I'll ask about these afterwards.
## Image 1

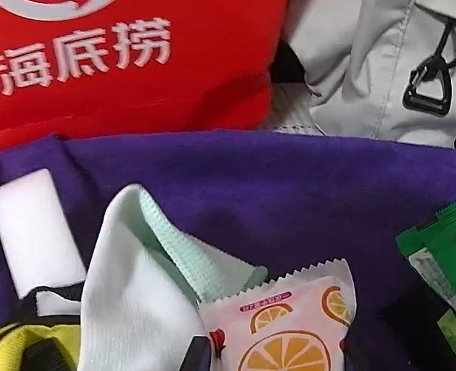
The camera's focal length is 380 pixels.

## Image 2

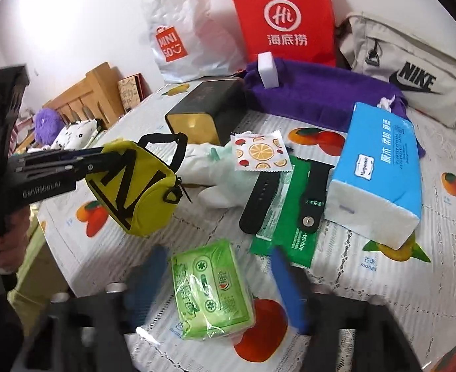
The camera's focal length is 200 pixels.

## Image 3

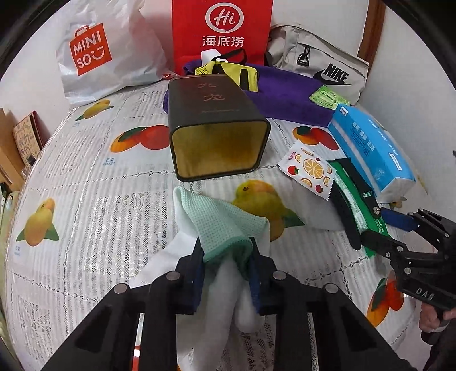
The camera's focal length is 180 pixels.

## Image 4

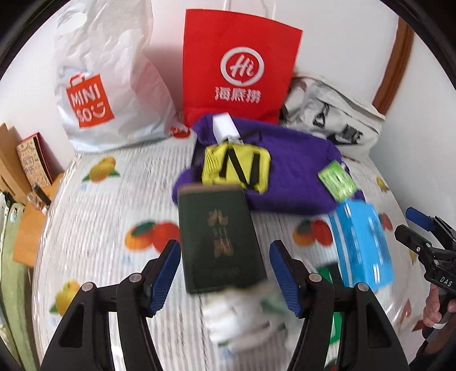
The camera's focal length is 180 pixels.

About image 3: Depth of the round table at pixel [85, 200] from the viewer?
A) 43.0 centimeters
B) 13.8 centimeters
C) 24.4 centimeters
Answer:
B)
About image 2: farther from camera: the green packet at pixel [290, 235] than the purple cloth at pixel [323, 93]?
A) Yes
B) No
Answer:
B)
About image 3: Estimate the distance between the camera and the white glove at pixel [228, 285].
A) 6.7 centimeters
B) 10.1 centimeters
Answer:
B)
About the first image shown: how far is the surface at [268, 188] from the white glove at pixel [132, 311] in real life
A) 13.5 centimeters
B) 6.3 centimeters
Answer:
A)
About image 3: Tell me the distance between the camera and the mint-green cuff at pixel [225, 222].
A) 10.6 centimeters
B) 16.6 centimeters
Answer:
A)
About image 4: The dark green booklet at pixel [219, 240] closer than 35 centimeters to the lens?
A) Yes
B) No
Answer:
A)
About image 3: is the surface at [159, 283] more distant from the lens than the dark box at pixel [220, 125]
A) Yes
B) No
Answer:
B)
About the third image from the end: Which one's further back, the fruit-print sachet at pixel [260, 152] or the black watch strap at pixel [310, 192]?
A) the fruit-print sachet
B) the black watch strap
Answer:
A)
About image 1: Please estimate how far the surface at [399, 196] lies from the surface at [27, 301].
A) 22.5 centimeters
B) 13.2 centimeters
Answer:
A)
